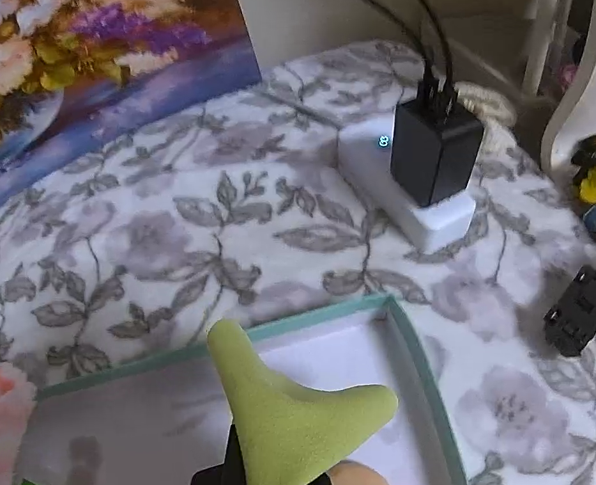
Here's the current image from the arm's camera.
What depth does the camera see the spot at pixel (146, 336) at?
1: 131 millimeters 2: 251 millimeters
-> 2
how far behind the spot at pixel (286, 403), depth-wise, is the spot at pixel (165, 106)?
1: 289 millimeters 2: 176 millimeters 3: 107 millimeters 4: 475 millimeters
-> 1
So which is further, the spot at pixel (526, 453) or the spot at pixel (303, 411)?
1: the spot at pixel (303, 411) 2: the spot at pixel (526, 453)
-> 2
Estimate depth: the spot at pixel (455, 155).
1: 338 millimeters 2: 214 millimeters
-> 2
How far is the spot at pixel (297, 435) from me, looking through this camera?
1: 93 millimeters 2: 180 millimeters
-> 1
